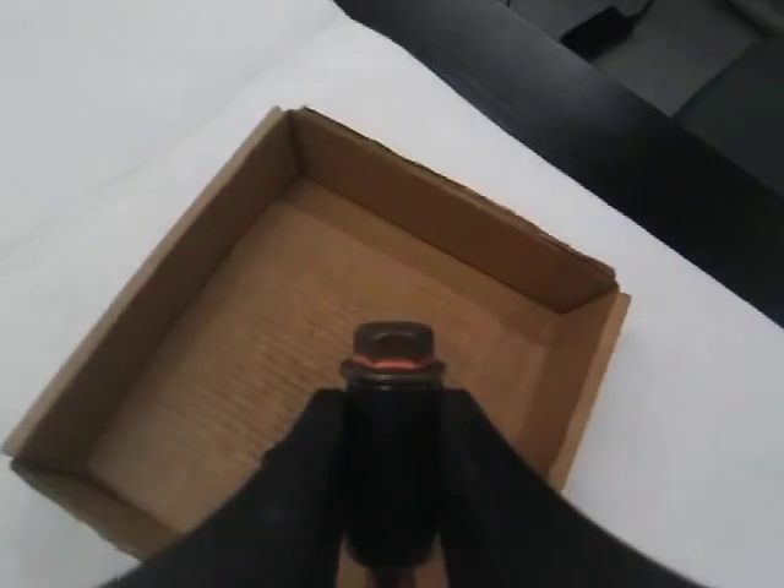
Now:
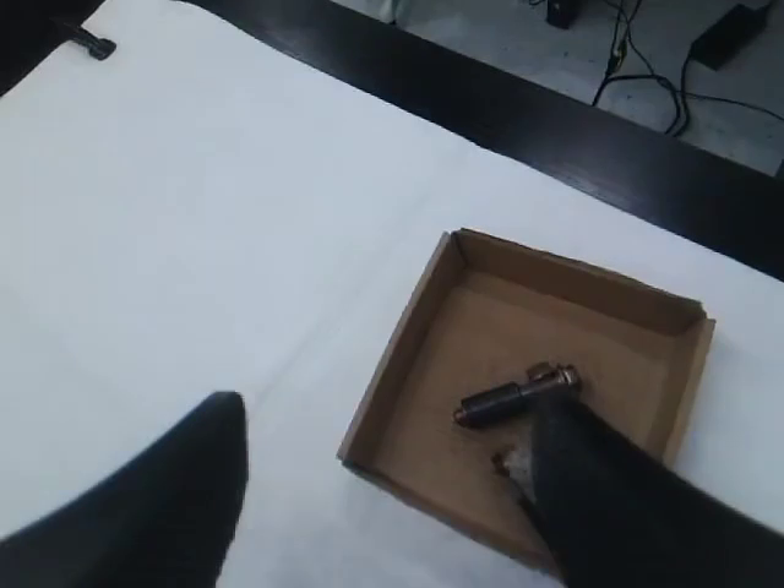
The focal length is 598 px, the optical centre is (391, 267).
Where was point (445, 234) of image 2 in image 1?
[276, 110]
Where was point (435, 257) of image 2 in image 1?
[250, 140]
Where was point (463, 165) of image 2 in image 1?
[318, 34]
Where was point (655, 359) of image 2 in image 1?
[536, 341]
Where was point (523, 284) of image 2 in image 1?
[376, 213]
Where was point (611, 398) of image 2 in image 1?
[472, 389]
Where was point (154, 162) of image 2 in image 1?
out of view
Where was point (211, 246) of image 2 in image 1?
out of view
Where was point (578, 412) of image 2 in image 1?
on the gripper
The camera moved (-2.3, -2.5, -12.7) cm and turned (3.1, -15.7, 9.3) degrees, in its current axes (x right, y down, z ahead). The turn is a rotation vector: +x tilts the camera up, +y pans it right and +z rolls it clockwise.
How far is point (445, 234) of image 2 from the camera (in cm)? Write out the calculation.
Match in image 1: (276, 110)
Lens distortion: small
Without the rotation = (276, 110) rotated by (-3.1, 15.7, -9.3) degrees = (421, 154)
Shift in y = 154 - 234 = -80 px
Pixels from centre = 154 - 267 = -113 px
Depth = (focal length · move down - pixels from centre · move ahead) / shift = (598 · (-2.5) - (-113) · (-12.7)) / (-80) = (-1495 - 1435.1) / (-80) = -2930.1 / (-80) = 36.6 cm
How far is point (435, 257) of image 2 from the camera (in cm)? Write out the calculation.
Match in image 1: (250, 140)
Lens distortion: small
Without the rotation = (250, 140) rotated by (-3.1, 15.7, -9.3) degrees = (401, 187)
Shift in y = 187 - 257 = -70 px
Pixels from centre = 187 - 267 = -80 px
Depth = (focal length · move down - pixels from centre · move ahead) / shift = (598 · (-2.5) - (-80) · (-12.7)) / (-70) = (-1495 - 1016) / (-70) = -2511 / (-70) = 35.9 cm
